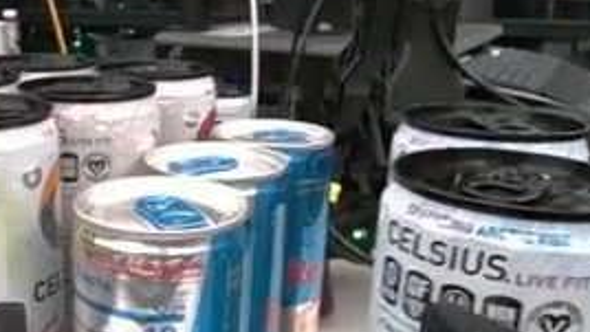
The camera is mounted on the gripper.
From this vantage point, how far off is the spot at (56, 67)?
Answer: 31.7 centimetres
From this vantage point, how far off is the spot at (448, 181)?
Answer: 16.8 centimetres
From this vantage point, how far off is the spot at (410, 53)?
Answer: 57.0 centimetres
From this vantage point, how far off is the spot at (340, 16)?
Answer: 126.6 centimetres
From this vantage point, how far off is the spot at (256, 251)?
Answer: 24.8 centimetres
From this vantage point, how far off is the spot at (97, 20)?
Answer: 341.2 centimetres
